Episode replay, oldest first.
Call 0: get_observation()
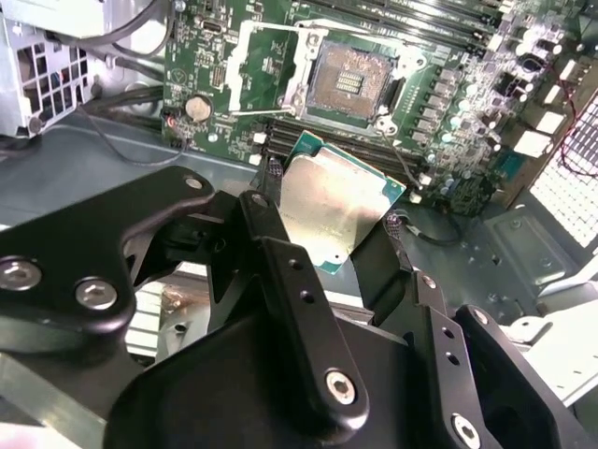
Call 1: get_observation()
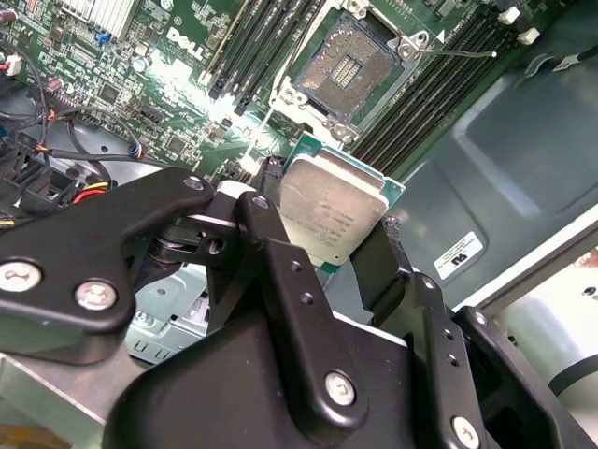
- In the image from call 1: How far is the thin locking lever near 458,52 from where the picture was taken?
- 25.0 cm.
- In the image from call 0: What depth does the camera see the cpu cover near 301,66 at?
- 27.8 cm.
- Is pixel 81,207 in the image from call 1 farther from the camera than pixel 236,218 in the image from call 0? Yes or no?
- No.
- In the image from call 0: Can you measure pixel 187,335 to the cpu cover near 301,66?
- 32.7 cm.
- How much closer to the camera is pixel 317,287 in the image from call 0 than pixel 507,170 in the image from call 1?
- 13.2 cm.
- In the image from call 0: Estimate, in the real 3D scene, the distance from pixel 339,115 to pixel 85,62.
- 20.8 cm.
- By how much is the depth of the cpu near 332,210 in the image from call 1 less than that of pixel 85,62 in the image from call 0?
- 14.4 cm.
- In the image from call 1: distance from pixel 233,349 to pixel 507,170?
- 21.0 cm.
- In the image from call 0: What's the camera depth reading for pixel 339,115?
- 30.7 cm.
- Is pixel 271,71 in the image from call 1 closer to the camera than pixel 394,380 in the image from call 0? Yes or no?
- No.
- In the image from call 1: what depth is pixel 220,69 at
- 25.9 cm.
